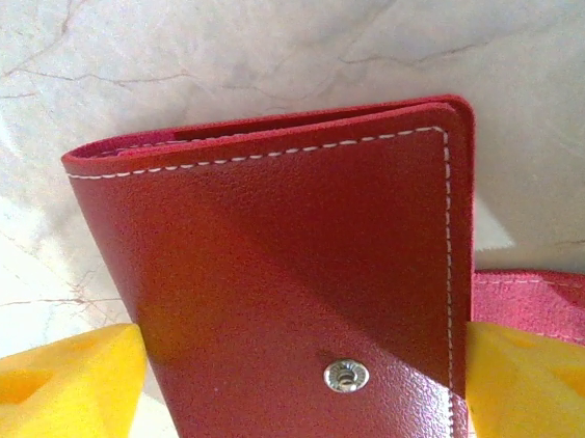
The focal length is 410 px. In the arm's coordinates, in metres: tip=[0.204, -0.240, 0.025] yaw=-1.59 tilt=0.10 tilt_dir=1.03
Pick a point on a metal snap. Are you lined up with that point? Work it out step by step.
Metal snap: at (347, 375)
Where the gripper would land: (299, 344)
Gap right in the image ≈ 0.011 m
Gap up in the image ≈ -0.003 m
Image right, in the arm's axes = (cos(yaw), sin(yaw)) = (cos(-1.59), sin(-1.59)) = (-0.019, -1.000)
Image up, in the arm's axes = (-sin(yaw), cos(yaw)) = (1.000, -0.019)
Move = gap right × image right + gap up × image up = 0.011 × (-0.019, -1.000) + (-0.003) × (1.000, -0.019) = (-0.003, -0.011) m
Target = tip + move = (0.204, -0.240) + (-0.003, -0.011) = (0.201, -0.251) m
Length of the move = √((-0.003)² + (-0.011)²) = 0.011 m
Lined up (within 0.02 m)? 0.011 < 0.02, so yes
